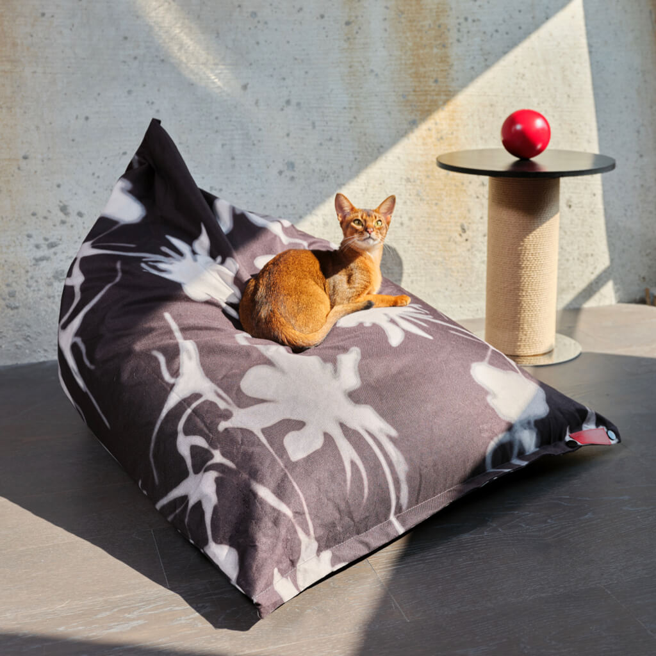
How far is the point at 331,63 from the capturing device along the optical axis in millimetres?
3266

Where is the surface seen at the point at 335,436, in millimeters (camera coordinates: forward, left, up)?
(1803, -18, -260)

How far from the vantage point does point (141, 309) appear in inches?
83.2

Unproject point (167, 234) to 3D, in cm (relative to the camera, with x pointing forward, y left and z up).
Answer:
(233, 50, 29)

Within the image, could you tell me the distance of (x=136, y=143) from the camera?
316 centimetres

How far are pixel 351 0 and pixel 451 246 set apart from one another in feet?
3.89

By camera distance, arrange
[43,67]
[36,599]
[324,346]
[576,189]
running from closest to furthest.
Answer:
[36,599] → [324,346] → [43,67] → [576,189]

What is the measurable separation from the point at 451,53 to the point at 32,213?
194cm

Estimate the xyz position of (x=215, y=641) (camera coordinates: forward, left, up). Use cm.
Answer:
(155, 23, -64)

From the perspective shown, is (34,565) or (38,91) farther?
(38,91)

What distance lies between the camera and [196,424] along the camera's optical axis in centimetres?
183

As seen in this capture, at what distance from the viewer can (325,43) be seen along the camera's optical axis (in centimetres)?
324

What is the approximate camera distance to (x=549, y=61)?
137 inches

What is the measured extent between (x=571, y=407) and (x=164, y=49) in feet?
7.08

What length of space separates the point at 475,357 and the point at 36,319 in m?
1.98

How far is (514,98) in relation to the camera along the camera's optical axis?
3484 mm

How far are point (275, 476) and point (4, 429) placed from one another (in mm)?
1284

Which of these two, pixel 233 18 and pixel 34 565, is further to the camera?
pixel 233 18

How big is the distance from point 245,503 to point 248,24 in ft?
7.33

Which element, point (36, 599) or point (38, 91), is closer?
point (36, 599)

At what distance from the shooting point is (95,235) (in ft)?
7.57

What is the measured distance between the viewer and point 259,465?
67.4 inches

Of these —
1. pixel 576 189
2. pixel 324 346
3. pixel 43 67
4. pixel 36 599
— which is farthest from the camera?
pixel 576 189
